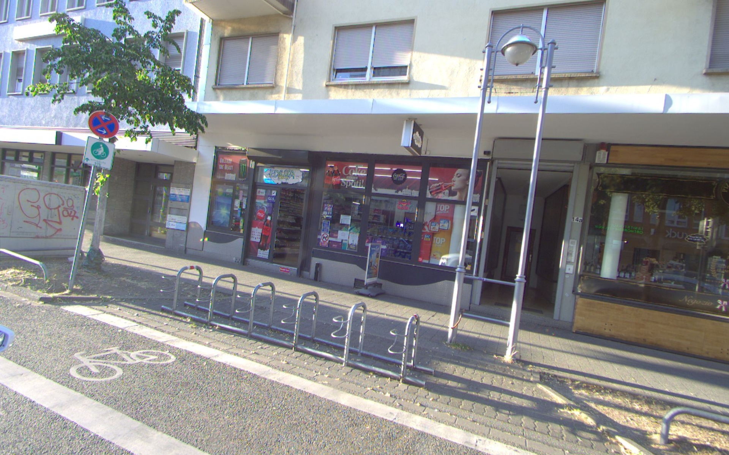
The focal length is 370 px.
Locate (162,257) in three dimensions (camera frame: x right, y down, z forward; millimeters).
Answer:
(-5662, 534, 10411)

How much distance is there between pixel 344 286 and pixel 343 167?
2924 mm

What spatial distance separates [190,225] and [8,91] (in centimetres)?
1193

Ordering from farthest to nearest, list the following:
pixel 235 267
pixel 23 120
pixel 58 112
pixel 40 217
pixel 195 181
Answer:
1. pixel 23 120
2. pixel 58 112
3. pixel 195 181
4. pixel 235 267
5. pixel 40 217

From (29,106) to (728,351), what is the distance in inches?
898

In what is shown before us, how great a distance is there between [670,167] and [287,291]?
25.4ft

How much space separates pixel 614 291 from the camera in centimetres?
718

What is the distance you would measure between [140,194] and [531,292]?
14.7 m

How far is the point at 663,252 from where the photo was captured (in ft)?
48.9

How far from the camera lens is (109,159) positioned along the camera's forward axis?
6.11 metres

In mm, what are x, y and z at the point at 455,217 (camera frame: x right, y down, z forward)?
(2048, -457, 8556)

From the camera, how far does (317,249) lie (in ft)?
32.2

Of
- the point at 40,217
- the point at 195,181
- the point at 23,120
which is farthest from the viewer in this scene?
the point at 23,120

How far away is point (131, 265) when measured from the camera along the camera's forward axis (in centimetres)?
866

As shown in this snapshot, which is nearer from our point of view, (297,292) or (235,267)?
(297,292)

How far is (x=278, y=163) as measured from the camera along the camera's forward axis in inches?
402

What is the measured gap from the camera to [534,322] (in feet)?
25.4

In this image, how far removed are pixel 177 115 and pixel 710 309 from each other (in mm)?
9928

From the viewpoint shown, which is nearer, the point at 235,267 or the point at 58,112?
the point at 235,267

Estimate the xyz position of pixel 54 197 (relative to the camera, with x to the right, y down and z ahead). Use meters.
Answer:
(-6.97, -0.87, 8.38)

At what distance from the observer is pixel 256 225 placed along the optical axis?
10.7 meters

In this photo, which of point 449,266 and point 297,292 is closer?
point 297,292

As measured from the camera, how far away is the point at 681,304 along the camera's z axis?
22.1 ft
